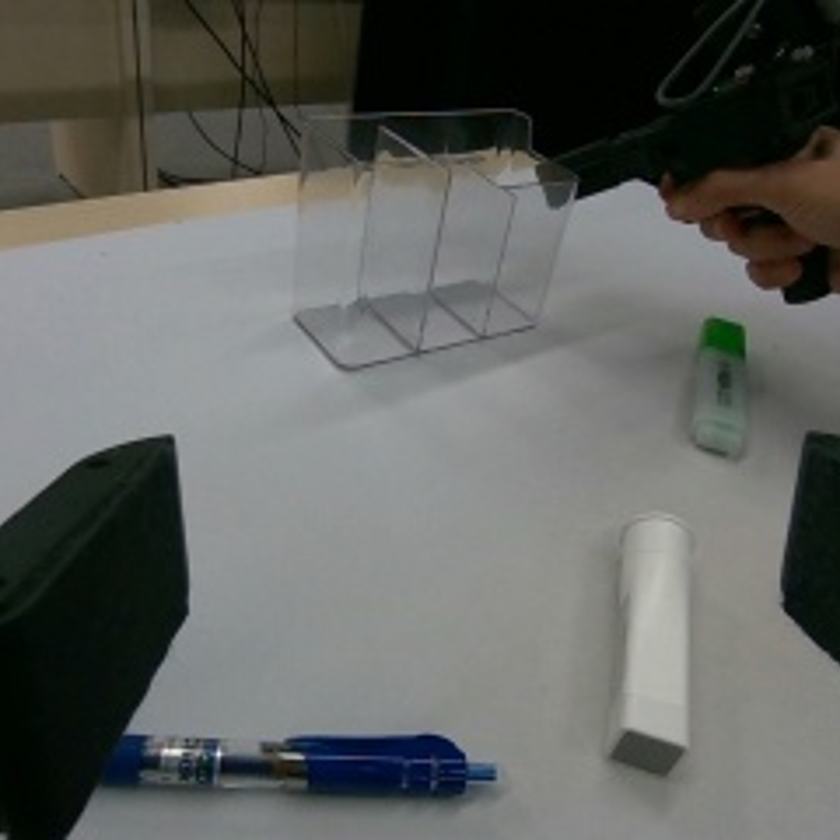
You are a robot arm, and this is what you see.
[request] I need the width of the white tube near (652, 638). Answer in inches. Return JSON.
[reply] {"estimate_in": 0.8}
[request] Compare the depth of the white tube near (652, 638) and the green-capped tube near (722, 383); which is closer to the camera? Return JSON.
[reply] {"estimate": "white tube"}
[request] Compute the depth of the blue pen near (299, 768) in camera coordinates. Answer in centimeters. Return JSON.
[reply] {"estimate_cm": 19.9}
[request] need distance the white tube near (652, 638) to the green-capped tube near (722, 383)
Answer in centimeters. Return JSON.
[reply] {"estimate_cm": 18.7}
